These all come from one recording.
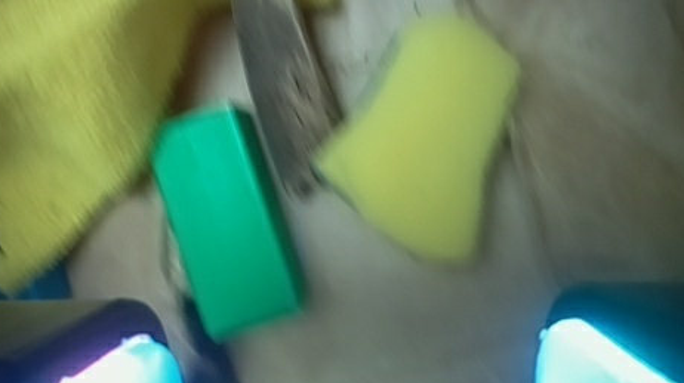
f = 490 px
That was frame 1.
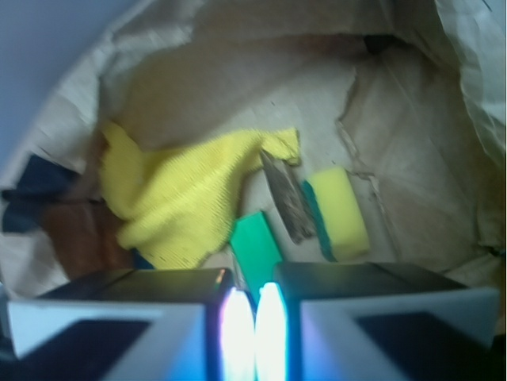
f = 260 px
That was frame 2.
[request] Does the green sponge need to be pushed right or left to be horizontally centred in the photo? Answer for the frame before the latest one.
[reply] Right.
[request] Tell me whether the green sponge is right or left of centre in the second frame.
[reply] Right.
